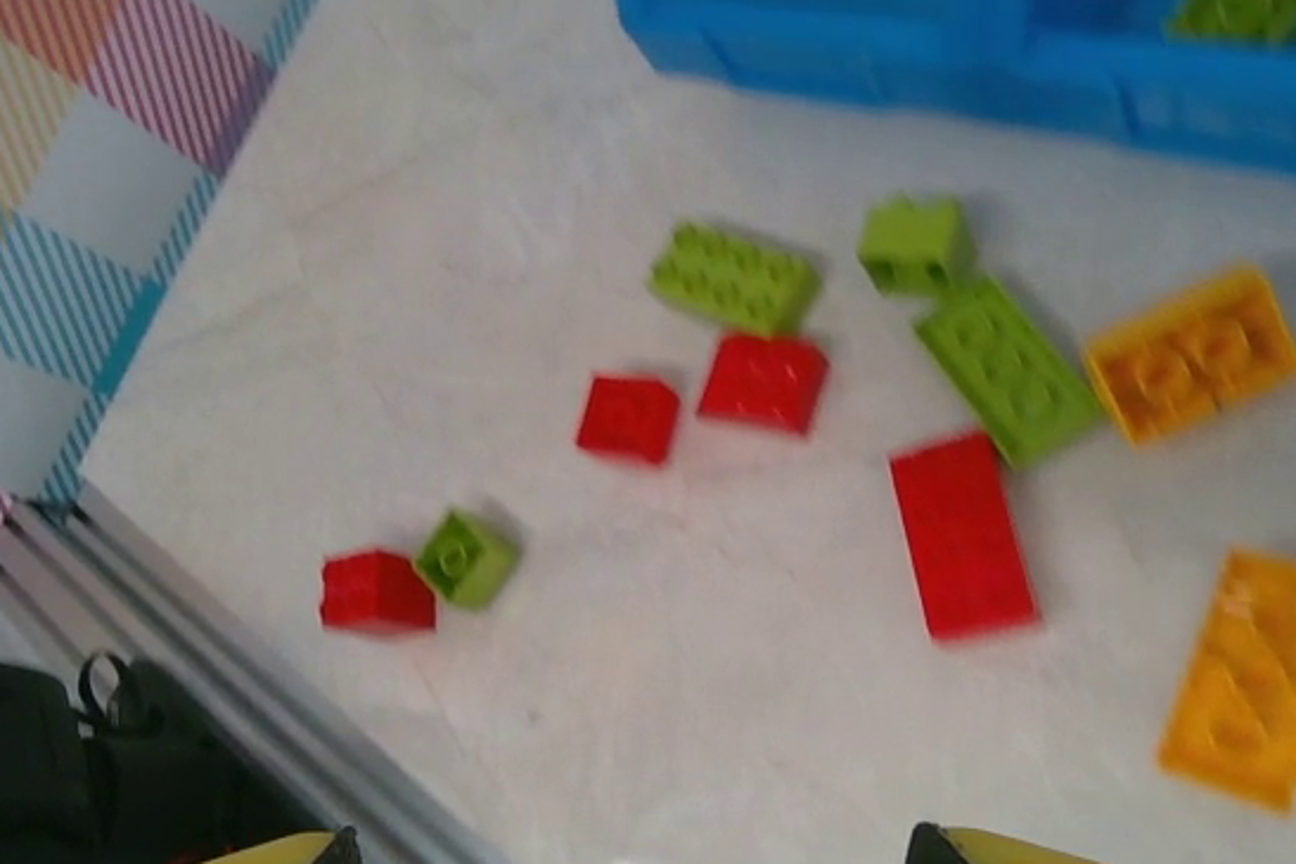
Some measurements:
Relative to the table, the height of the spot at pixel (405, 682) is 0 mm.
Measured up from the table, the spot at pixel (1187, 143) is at 27 mm.
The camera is 314 mm above the table.
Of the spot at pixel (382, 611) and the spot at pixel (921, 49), the spot at pixel (921, 49) is higher.
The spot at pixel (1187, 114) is 42 mm above the table.
